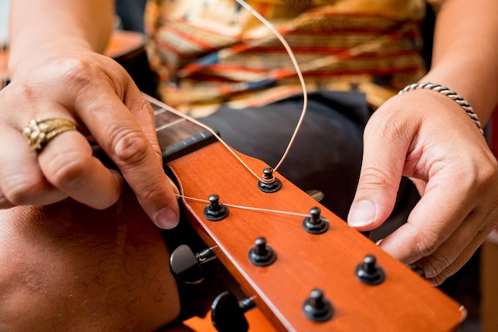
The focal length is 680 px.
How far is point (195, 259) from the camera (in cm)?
33.4
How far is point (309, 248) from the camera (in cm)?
32.1
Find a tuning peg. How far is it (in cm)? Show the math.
Position in the image: (189, 263)
Endpoints: (171, 267), (215, 257)
Apparent size = √((215 − 171)² + (267 − 257)²) = 45 px
True size ≈ 2.2 cm
Depth = focal length × true size / apparent size = 680 × 2.2 / 45 = 33.2 cm
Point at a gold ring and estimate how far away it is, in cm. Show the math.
Position in the image: (45, 131)
Endpoints: (26, 138), (71, 122)
Apparent size = √((71 − 26)² + (138 − 122)²) = 48 px
True size ≈ 2.2 cm
Depth = focal length × true size / apparent size = 680 × 2.2 / 48 = 31.2 cm
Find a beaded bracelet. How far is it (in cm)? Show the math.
Position in the image: (447, 94)
Endpoints: (408, 84), (484, 132)
Apparent size = √((484 − 408)² + (132 − 84)²) = 90 px
True size ≈ 5.3 cm
Depth = focal length × true size / apparent size = 680 × 5.3 / 90 = 40.0 cm
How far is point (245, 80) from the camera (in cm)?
51.9
